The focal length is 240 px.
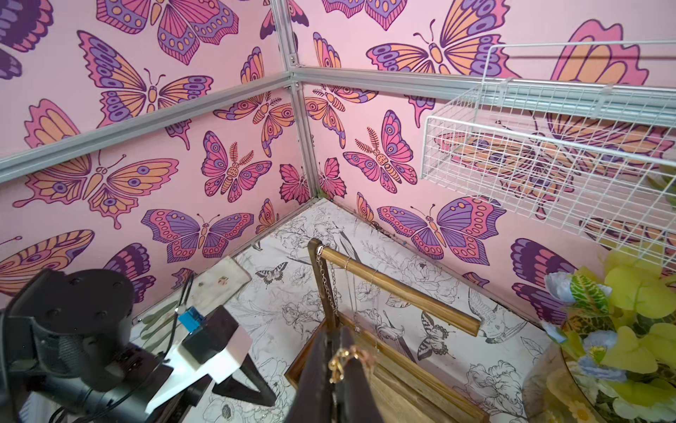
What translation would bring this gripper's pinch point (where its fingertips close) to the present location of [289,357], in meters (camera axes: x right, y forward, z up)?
(-0.087, 0.392, -0.236)

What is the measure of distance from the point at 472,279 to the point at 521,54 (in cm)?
44.0

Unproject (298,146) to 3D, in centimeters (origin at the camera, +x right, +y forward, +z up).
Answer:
(-11.6, 82.4, 19.8)

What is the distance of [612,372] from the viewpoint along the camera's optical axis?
240 millimetres

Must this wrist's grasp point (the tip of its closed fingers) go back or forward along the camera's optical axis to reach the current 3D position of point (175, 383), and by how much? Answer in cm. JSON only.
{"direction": "forward", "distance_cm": 11.3}

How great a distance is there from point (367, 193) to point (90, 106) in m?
0.656

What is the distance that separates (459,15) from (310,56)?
0.387 meters

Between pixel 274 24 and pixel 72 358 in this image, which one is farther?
pixel 274 24

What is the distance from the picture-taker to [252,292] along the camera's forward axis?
0.616 meters

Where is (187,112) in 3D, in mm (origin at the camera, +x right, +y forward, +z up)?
(-336, 553, 205)

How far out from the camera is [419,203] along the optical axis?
0.596 m

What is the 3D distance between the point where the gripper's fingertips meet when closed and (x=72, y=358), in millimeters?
222

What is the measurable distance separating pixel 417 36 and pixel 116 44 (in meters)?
0.572

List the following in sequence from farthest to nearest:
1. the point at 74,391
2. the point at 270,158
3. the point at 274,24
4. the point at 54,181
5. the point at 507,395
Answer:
the point at 270,158
the point at 274,24
the point at 54,181
the point at 507,395
the point at 74,391

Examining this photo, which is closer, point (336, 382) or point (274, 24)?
point (336, 382)

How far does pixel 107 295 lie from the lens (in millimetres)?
197

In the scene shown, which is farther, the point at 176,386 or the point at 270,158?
the point at 270,158

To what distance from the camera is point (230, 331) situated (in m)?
0.206

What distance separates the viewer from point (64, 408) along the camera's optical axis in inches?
8.02

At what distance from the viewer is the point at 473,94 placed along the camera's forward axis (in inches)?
14.13

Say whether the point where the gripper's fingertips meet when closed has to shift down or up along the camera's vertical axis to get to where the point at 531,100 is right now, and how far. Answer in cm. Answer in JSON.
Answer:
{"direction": "up", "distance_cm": 18.3}

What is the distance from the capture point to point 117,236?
1.853ft

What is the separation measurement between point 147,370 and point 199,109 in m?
0.517

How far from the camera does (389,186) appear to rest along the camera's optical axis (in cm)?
64.8

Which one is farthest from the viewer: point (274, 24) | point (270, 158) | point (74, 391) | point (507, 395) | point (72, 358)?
point (270, 158)

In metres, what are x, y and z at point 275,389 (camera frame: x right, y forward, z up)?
(-0.107, 0.450, -0.321)

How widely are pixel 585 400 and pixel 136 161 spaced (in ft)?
2.743
